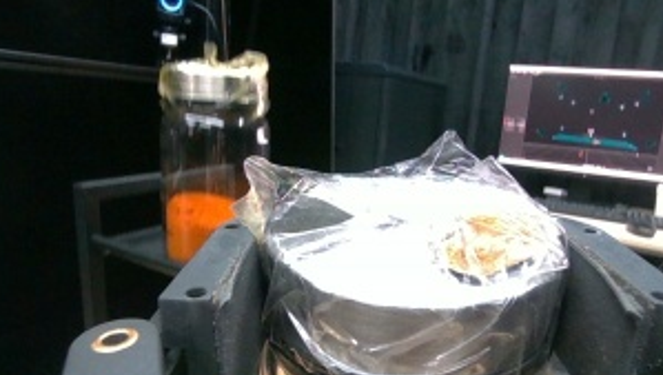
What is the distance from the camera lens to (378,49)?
7.660ft

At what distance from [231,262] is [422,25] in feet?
7.559

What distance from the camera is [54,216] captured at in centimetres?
118.5

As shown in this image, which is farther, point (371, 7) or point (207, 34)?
point (371, 7)

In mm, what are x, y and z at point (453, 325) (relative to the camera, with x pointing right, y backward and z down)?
(18, -69, 20)

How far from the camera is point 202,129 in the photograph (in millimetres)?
247

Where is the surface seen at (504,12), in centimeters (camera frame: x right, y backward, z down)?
(73.3, -202.9, -74.0)

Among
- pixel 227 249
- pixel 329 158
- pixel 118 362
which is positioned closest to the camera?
pixel 118 362

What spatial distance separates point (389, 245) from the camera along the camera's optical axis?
0.081 meters

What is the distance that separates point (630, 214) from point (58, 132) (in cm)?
171.1

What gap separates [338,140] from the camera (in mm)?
1737

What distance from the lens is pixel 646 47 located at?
5.733 feet

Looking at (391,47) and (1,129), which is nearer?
(1,129)

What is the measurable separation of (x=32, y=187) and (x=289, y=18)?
782mm

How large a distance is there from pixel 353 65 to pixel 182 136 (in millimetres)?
1474

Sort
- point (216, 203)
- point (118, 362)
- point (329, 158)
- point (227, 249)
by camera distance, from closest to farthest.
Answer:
point (118, 362) → point (227, 249) → point (216, 203) → point (329, 158)

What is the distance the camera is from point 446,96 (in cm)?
218.1

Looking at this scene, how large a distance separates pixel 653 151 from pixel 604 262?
1.874 m

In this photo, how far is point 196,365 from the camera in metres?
0.072

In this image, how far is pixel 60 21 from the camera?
1216 millimetres

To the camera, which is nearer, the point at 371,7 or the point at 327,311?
the point at 327,311

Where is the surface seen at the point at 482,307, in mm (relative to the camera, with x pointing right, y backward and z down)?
(22, -69, 18)

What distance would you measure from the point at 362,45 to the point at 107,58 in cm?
132.9
